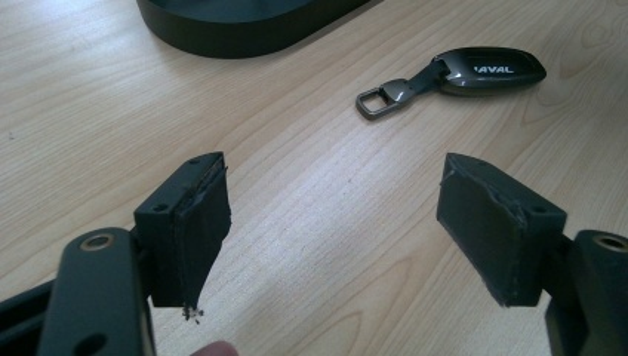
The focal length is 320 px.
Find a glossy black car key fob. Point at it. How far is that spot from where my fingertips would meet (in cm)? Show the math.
Where the fingertips would meet: pixel (328, 164), depth ≈ 10.8 cm
Glossy black car key fob: pixel (474, 70), depth ≈ 22.7 cm
Forward = object depth − fingertip depth = 22.7 − 10.8 = 11.9 cm
Right of the fingertips ≈ 10.9 cm
Down from the fingertips ≈ -7.2 cm
Distance = √(forward² + right² + down²) = √(11.9² + 10.9² + (-7.2)²) = 17.7 cm
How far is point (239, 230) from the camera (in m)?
0.171
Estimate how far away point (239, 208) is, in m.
0.177
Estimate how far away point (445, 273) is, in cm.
16.8
